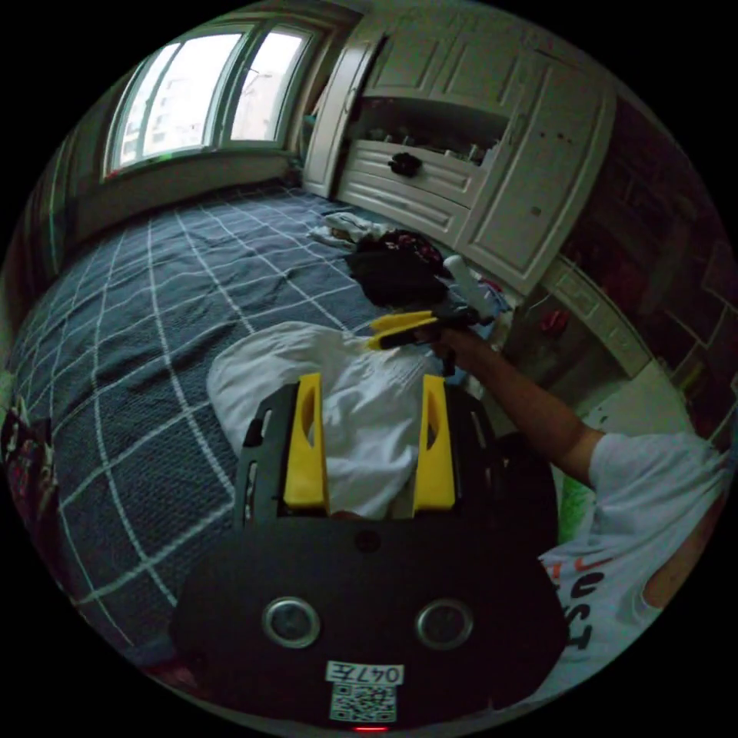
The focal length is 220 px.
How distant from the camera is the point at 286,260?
0.730 m

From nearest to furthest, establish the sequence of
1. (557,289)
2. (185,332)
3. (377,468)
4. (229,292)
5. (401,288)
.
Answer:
(377,468), (185,332), (229,292), (401,288), (557,289)

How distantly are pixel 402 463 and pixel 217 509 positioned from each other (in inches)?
11.62

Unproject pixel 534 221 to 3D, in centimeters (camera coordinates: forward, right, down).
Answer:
(81.4, 91.3, -86.2)

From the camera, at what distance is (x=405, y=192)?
115.3 cm

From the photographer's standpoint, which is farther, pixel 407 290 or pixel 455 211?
pixel 455 211

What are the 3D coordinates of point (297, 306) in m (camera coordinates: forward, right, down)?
(0.580, -0.210, -0.197)

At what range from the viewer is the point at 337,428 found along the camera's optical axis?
0.344 m

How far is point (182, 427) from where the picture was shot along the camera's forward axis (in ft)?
0.926

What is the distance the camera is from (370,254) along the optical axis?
816mm

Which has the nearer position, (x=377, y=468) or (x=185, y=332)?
(x=377, y=468)

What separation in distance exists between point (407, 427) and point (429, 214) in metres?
1.423

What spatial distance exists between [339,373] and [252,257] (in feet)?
2.188

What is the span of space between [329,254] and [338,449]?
0.837 m

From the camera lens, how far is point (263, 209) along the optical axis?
113.0cm

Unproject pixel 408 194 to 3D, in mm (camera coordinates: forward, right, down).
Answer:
(1148, 250, -1221)

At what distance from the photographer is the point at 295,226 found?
3.271 ft

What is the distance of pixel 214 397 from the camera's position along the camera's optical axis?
0.307 meters

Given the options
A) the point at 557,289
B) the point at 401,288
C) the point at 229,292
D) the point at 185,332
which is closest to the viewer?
the point at 185,332

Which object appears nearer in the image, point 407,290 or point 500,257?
point 407,290

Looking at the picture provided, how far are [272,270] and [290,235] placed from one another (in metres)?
0.394

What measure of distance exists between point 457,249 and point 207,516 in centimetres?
160.3

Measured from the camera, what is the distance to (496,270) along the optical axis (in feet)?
3.672
